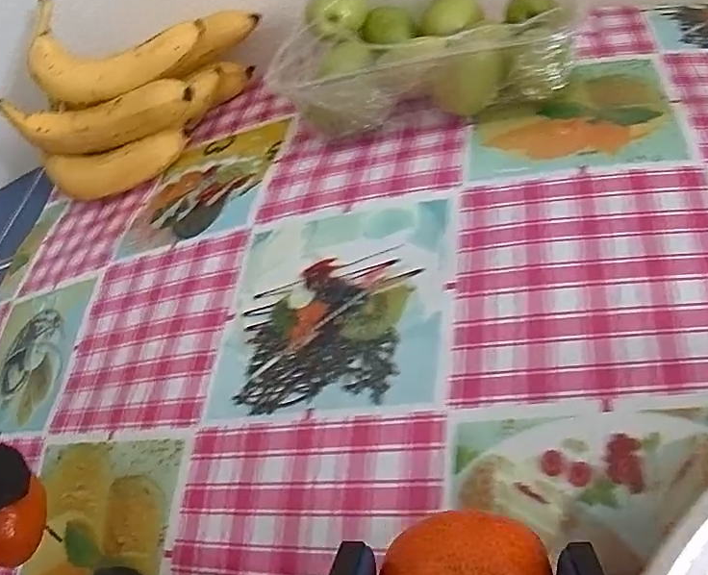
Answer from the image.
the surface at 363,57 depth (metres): 0.38
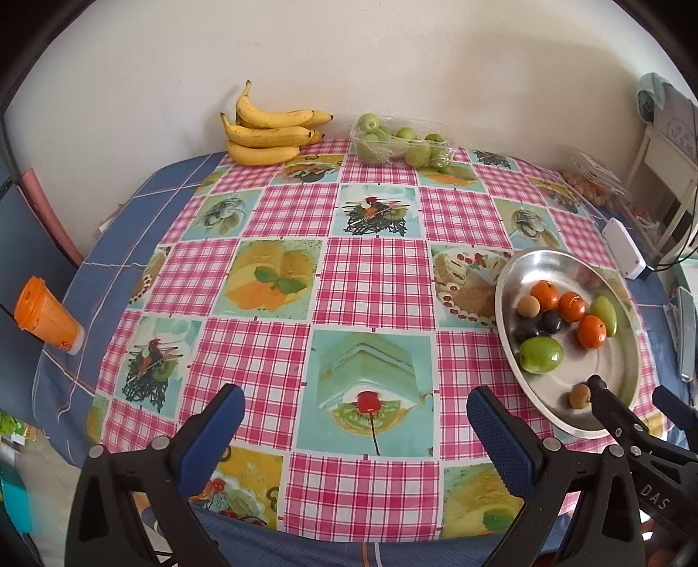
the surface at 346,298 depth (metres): 0.28
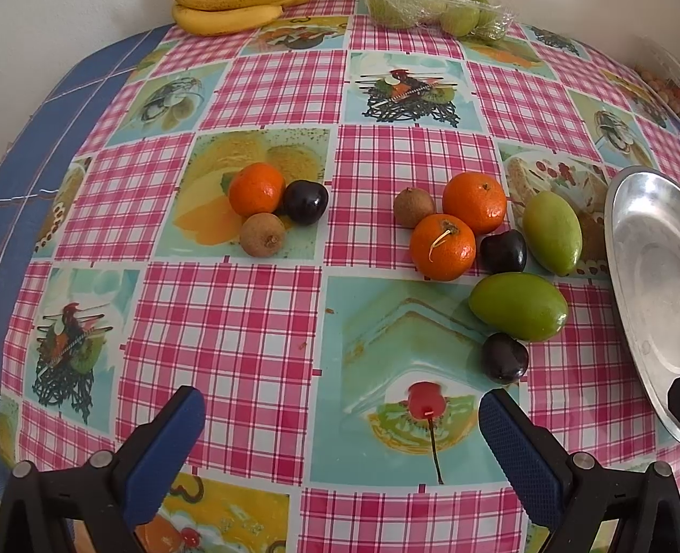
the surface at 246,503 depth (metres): 0.14
